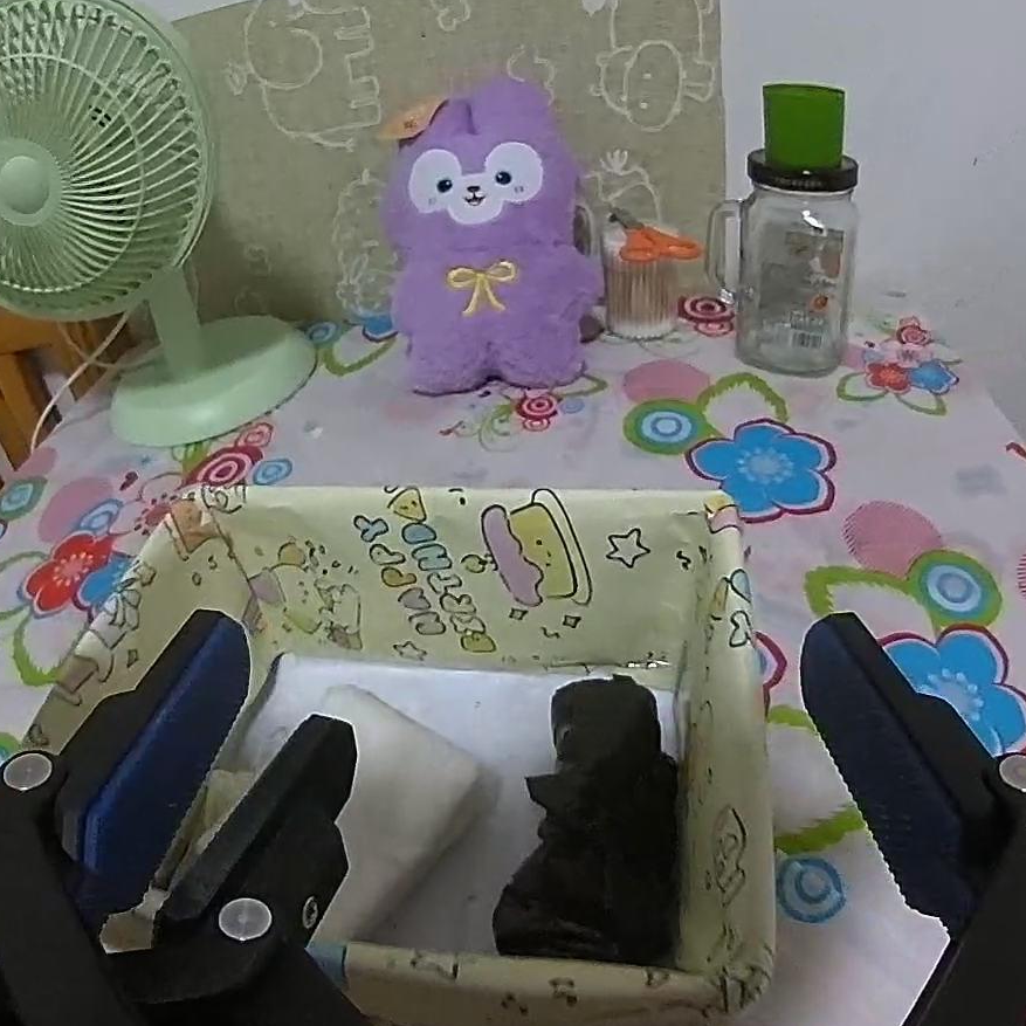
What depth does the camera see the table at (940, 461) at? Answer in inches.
~14.4 inches
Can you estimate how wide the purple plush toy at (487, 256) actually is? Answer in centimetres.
~12.4 centimetres
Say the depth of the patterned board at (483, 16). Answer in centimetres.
~47.6 centimetres
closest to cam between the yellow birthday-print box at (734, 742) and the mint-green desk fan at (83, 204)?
The yellow birthday-print box
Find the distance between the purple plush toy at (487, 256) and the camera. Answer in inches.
~17.7 inches
